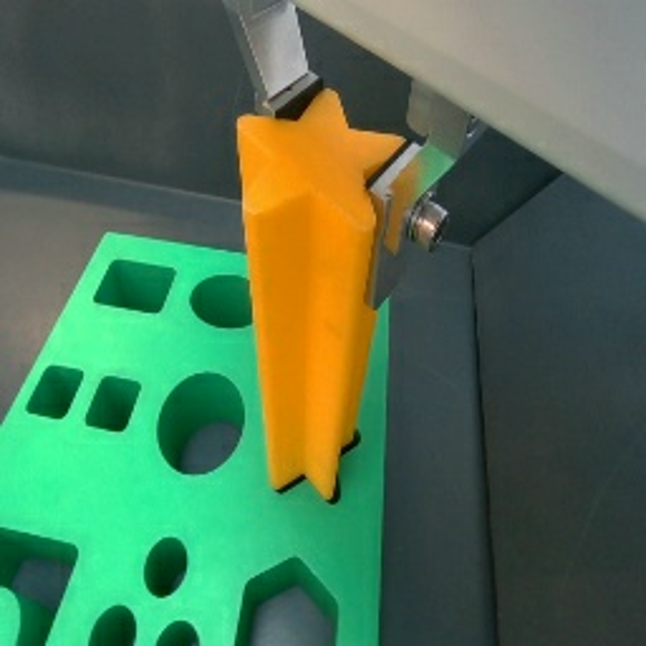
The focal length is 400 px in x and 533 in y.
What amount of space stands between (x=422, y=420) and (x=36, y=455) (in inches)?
10.06

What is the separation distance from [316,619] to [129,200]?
352mm

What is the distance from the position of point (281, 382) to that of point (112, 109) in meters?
0.345

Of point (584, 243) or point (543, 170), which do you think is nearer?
point (584, 243)

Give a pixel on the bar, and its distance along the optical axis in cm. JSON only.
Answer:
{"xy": [309, 293], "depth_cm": 13.3}

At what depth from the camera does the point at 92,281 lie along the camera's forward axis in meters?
0.290

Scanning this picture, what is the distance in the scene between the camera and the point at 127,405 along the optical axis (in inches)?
10.57

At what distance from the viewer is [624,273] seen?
0.255 metres

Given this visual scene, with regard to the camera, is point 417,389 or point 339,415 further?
point 417,389

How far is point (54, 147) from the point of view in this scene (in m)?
0.425

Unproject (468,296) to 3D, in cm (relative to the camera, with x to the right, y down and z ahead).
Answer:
(14.1, -1.8, 36.3)

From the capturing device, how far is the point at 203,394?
26.8cm

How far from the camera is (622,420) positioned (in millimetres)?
223

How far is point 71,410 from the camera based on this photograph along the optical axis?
0.790 feet

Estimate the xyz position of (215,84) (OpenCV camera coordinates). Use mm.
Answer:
(-90, -162, 354)

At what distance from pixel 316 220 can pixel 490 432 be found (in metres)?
0.229

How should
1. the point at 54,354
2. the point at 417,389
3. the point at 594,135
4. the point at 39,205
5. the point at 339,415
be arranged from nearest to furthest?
1. the point at 594,135
2. the point at 339,415
3. the point at 54,354
4. the point at 417,389
5. the point at 39,205

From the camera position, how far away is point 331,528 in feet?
0.697
